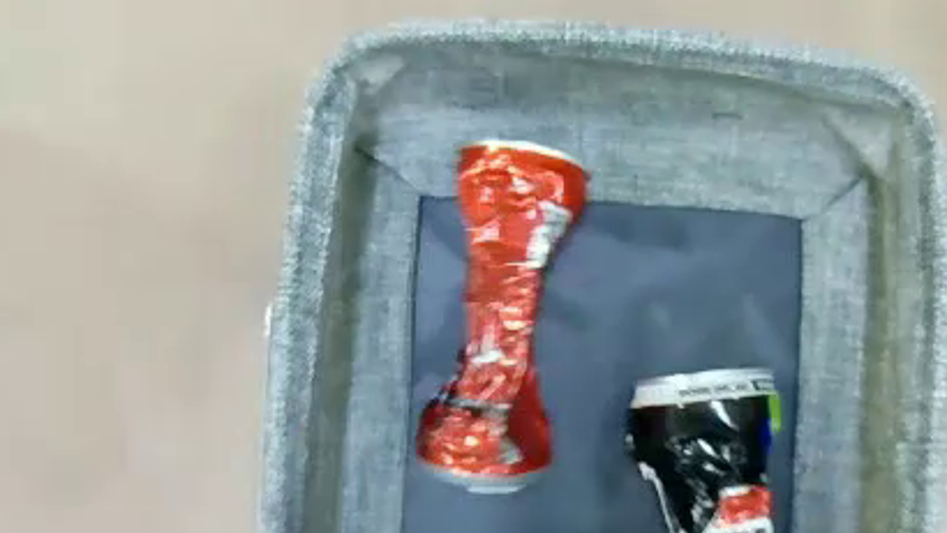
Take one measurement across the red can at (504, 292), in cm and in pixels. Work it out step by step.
Actual span ≈ 12.3 cm
Edges: (478, 489), (524, 144)
Apparent span = √((524 - 478)² + (489 - 144)²) = 348 px
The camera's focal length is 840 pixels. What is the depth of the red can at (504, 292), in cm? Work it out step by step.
Depth = focal length · actual span / apparent span = 840 · 12.3 / 348 = 29.7 cm
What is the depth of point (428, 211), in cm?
33.9
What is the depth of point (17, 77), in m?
0.37
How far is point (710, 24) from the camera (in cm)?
34.5
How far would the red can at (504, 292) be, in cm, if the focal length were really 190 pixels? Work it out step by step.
Depth = focal length · actual span / apparent span = 190 · 12.3 / 348 = 6.7 cm
